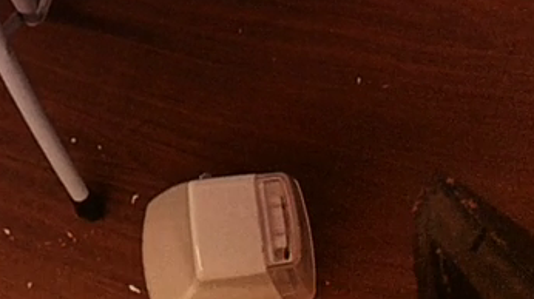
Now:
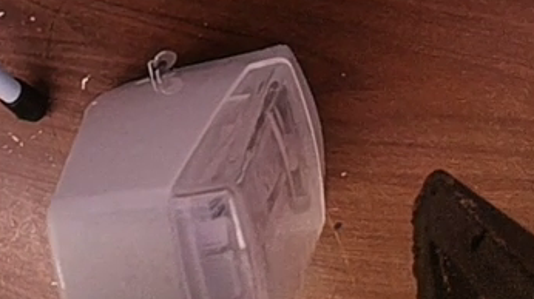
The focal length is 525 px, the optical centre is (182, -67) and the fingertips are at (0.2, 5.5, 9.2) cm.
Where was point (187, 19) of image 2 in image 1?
[219, 160]
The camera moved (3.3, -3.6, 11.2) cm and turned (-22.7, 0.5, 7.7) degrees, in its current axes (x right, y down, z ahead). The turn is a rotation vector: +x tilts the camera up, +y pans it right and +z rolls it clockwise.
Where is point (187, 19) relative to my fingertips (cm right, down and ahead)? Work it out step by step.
Same point in image 1: (219, 160)
Lens distortion: too large to triangulate
Depth by eye ≈ 28.9 cm
Right of the camera = (x - centre x) * depth / focal length = (187 - 182) * 28.9 / 525 = 0.3 cm
Down from the camera = (y - centre y) * depth / focal length = (19 - (-67)) * 28.9 / 525 = 4.7 cm
From the fingertips = (right, down, depth) - fingertips = (0.3, 4.7, 28.9) - (0.2, 5.5, 9.2) = (0.1, -0.8, 19.7) cm
Between the fingers? no
